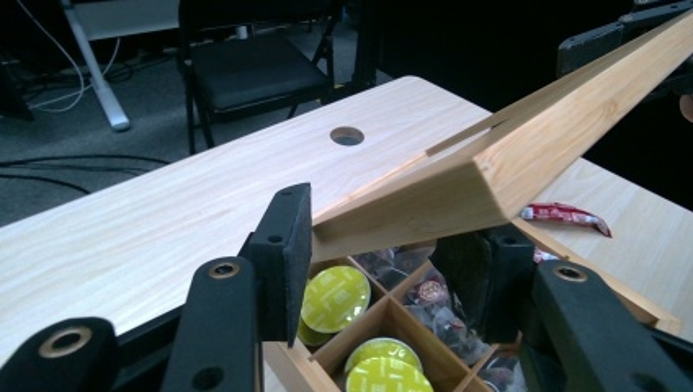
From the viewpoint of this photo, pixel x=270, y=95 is 102.9 cm away.
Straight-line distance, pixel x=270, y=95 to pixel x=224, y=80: 14.5 cm.
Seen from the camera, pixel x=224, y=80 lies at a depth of 103.9 cm.
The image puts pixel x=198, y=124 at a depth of 150.6 cm.
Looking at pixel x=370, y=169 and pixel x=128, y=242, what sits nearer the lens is pixel x=128, y=242.
